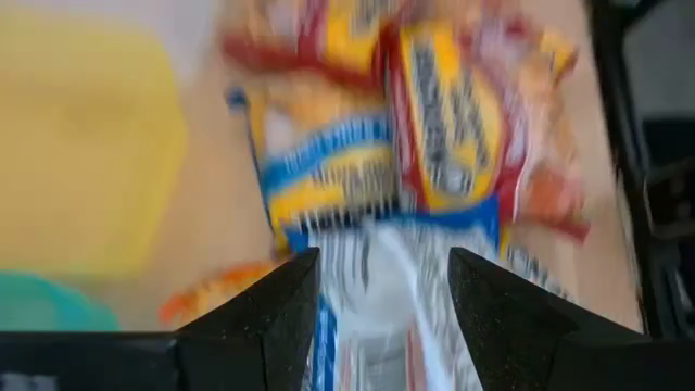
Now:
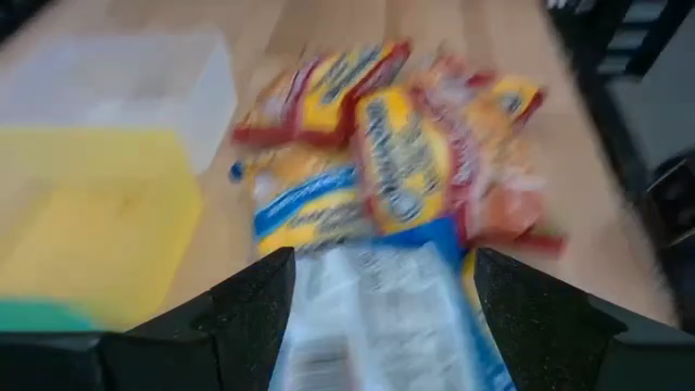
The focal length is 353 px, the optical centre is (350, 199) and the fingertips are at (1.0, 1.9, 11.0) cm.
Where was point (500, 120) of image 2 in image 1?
[547, 90]
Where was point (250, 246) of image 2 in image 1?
[259, 201]
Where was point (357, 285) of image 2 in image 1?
[417, 269]
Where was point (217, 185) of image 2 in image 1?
[206, 110]
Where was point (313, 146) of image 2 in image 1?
[336, 82]
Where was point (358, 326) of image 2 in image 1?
[422, 315]
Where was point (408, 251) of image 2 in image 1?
[456, 233]
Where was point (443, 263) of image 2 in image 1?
[495, 250]
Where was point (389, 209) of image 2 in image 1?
[434, 181]
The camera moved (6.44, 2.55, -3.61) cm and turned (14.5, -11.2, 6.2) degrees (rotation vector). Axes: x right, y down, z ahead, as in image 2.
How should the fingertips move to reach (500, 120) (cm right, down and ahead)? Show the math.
Same point in image 1: (547, 90)
Lens distortion: small
Without the rotation = (547, 90) rotated by (-14.5, 11.2, -6.2) degrees = (625, 149)
Shift in x = 625 − 500 = 125 px
Pixels from centre = 625 − 350 = 275 px
Depth = (focal length × move right − pixels from centre × move ahead) ÷ shift = (353 × 6.44 − 275 × (-3.61)) ÷ 125 = (2273.32 − (-992.75)) ÷ 125 = 3266.07 ÷ 125 = 26.1 cm
Right of the camera = (x − centre x) × depth ÷ focal length = (500 − 350) × 26.1 ÷ 353 = 11.1 cm
Down from the camera = (y − centre y) × depth ÷ focal length = (120 − 199) × 26.1 ÷ 353 = -5.8 cm
Offset = (right, down, depth) − fingertips = (11.1, -5.8, 26.1) − (1.0, 1.9, 11.0) = (10.1, -7.7, 15.1) cm
Would closing now pinch that exact spot? no
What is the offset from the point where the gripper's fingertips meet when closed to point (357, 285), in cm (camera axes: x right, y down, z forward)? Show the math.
Same point in image 1: (417, 269)
Lens distortion: small
Without the rotation = (417, 269) rotated by (-14.5, 11.2, -6.2) degrees = (516, 364)
Shift in x = 516 − 357 = 159 px
Pixels from centre = 516 − 350 = 166 px
Depth = (focal length × move right − pixels from centre × move ahead) ÷ shift = (353 × 6.44 − 166 × (-3.61)) ÷ 159 = (2273.32 − (-599.26)) ÷ 159 = 2872.58 ÷ 159 = 18.1 cm
Right of the camera = (x − centre x) × depth ÷ focal length = (357 − 350) × 18.1 ÷ 353 = 0.4 cm
Down from the camera = (y − centre y) × depth ÷ focal length = (285 − 199) × 18.1 ÷ 353 = 4.4 cm
Offset = (right, down, depth) − fingertips = (0.4, 4.4, 18.1) − (1.0, 1.9, 11.0) = (-0.6, 2.5, 7.1) cm
Would closing now pinch that exact spot? no
